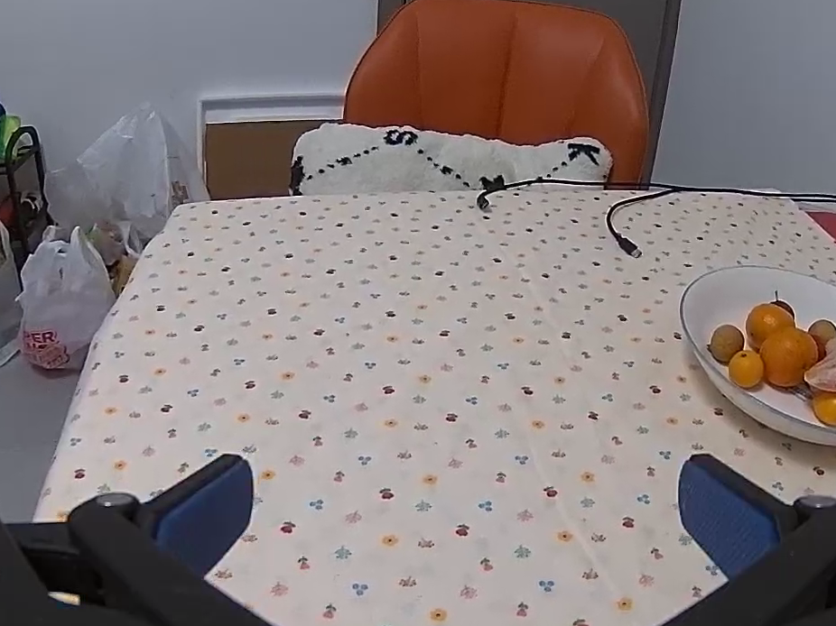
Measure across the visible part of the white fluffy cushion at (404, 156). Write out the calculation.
True size ≈ 46.3 cm
Endpoints: (293, 159), (609, 152)
Size in pixels = √((609 − 293)² + (159 − 152)²) = 316 px
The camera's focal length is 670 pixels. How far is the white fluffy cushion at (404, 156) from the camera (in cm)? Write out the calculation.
Distance from the camera = focal length × true size ÷ size in pixels = 670 × 46.3 ÷ 316 = 98.2 cm
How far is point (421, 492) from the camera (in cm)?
34.4
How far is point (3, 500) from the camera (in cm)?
111.0
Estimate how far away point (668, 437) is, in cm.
39.4
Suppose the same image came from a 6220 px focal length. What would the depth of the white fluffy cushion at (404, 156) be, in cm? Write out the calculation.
Distance from the camera = focal length × true size ÷ size in pixels = 6220 × 46.3 ÷ 316 = 911.3 cm
